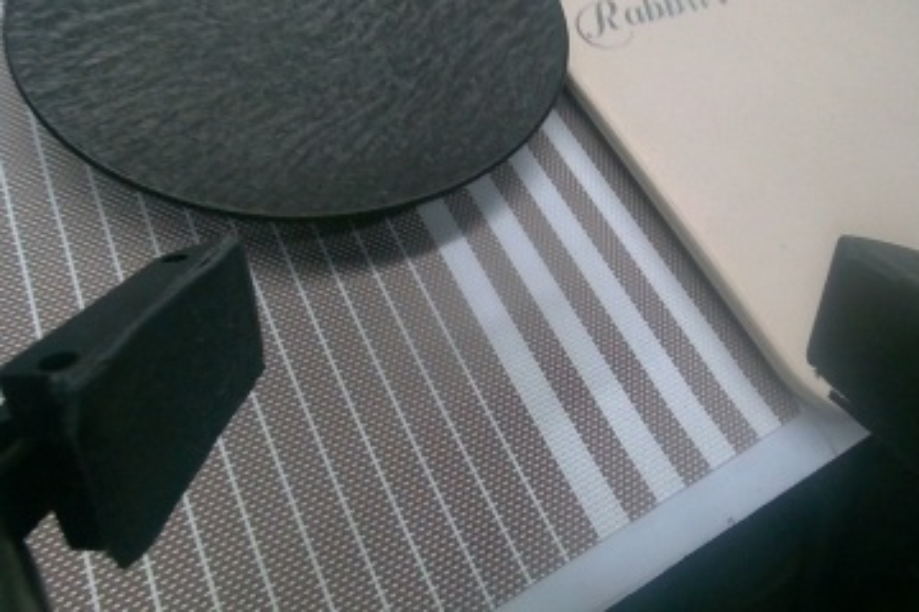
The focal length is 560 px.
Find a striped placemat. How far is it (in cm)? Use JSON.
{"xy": [381, 434], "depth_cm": 17.0}
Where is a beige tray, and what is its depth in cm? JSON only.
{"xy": [830, 141], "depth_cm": 25.9}
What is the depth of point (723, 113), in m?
0.258
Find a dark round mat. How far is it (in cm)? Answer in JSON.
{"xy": [292, 87], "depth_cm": 21.0}
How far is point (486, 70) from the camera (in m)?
0.224
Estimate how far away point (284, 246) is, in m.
0.193
